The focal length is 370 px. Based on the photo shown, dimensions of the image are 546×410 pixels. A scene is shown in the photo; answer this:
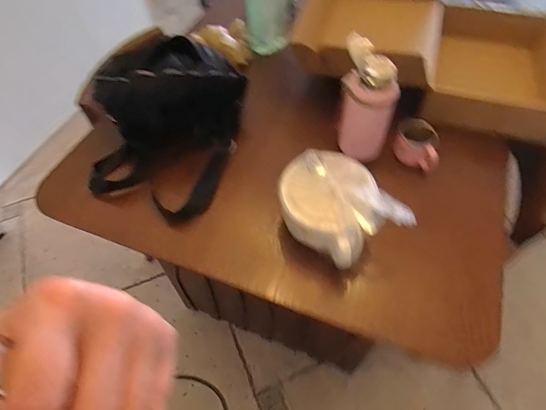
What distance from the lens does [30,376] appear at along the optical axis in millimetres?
141

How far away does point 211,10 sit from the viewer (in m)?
1.153

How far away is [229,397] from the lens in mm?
1160

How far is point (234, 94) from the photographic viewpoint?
0.711 meters

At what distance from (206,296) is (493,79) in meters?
1.040

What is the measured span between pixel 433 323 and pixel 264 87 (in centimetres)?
74.7

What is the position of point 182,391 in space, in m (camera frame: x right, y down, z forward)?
(-0.285, 0.586, 1.160)

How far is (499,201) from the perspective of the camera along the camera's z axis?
639 millimetres

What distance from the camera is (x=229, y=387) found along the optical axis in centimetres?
118.1

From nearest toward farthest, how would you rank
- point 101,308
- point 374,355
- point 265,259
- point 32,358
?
point 32,358 → point 101,308 → point 265,259 → point 374,355

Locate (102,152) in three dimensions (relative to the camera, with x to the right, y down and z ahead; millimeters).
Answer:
(-349, -108, 755)

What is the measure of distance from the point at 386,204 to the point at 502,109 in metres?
0.381

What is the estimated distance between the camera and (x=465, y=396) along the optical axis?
3.500 feet

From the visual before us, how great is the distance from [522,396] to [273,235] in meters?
1.163

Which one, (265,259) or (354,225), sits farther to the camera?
(265,259)

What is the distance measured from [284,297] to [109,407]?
45.2 cm

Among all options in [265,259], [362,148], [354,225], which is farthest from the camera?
[362,148]

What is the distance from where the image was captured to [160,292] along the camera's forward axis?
1369mm

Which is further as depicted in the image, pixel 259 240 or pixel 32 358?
pixel 259 240

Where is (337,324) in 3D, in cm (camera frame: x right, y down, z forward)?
(10.0, 18.6, 57.1)

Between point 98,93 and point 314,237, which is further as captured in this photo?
point 98,93

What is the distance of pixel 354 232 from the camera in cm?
53.9

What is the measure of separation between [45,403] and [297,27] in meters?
0.943
